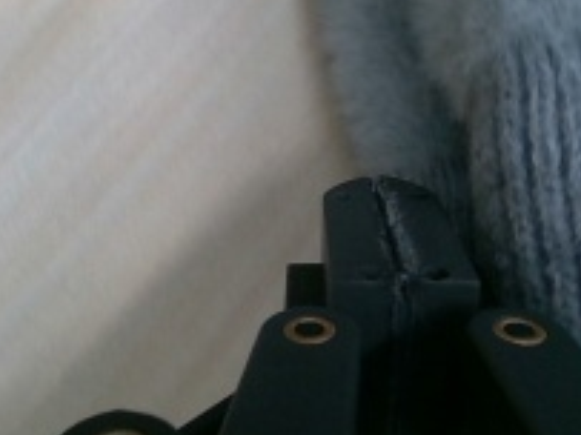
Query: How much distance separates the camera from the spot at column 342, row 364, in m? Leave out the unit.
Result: 0.068
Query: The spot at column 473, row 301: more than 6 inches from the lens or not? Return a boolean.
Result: false
